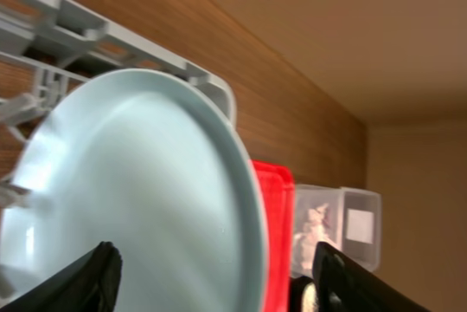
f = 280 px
The off-center distance of the grey dishwasher rack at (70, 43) from the gripper centerline is 101 mm left.
Measured along the approach axis, the fingertips are short of the grey dishwasher rack by 136 mm.
The light blue plate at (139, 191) is positioned to the gripper's left.
To aim directly at the grey dishwasher rack, the end effector must shift, in its own camera frame, up.
In the gripper's forward direction, the gap from the tips to the light blue plate measures 63 mm.
